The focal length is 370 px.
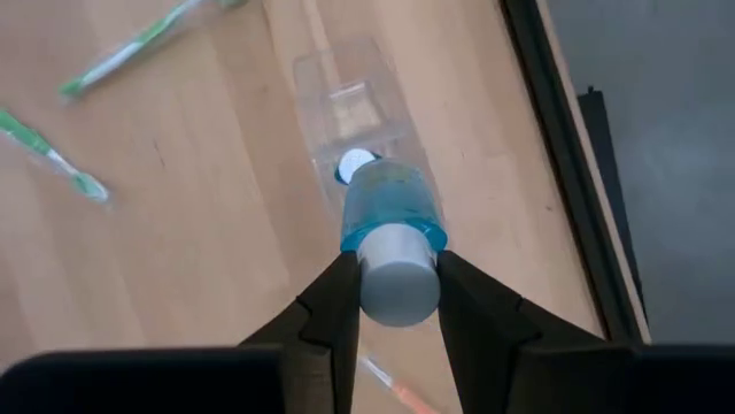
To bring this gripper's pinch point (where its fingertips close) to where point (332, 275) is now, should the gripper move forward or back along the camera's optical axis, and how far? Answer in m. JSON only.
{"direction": "back", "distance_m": 0.024}

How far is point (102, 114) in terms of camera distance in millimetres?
318

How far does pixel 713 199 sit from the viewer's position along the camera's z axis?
1.156 meters

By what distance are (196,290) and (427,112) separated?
25.0 centimetres

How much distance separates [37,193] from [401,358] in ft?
1.137

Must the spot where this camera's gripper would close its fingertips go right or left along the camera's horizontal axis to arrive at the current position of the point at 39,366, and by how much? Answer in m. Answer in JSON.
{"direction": "left", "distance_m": 0.040}

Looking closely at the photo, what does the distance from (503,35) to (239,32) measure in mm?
222

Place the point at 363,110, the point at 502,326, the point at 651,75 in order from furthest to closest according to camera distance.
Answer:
the point at 651,75 > the point at 363,110 > the point at 502,326

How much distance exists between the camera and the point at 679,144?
3.780 ft

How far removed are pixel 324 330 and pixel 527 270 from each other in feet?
0.964

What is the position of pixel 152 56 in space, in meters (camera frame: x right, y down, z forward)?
(-0.182, -0.126, 0.315)

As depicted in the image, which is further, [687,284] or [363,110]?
[687,284]

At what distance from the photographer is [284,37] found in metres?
0.313

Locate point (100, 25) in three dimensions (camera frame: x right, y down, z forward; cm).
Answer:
(-22.7, -15.3, 31.5)

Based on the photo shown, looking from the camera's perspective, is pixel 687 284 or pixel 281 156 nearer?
pixel 281 156

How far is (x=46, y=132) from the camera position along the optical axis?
0.319 meters

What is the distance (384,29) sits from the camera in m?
0.311

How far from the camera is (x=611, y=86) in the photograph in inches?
45.27

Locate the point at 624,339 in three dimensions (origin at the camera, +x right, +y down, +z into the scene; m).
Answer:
(0.212, 0.111, 0.302)

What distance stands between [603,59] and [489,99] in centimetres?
111.2

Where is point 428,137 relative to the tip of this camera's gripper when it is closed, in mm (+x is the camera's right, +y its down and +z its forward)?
(43, -75, 204)

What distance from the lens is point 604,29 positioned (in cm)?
114.5

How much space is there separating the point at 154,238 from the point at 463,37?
0.314 metres

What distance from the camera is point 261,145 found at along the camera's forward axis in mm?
317

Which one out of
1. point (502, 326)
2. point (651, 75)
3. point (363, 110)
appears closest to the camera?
point (502, 326)

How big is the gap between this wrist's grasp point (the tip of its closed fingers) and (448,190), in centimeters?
21.6
